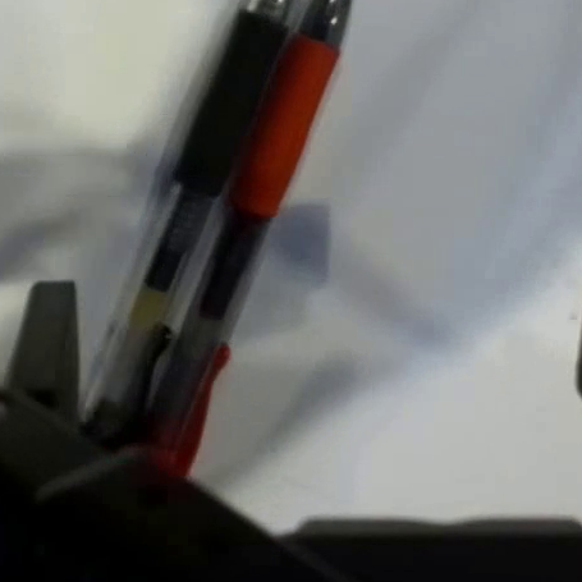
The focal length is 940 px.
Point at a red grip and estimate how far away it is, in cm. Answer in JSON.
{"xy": [308, 58], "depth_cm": 19.5}
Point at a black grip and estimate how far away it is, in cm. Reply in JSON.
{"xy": [234, 90], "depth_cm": 19.4}
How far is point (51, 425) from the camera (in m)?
0.113
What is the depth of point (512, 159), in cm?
22.3
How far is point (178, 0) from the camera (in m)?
0.198
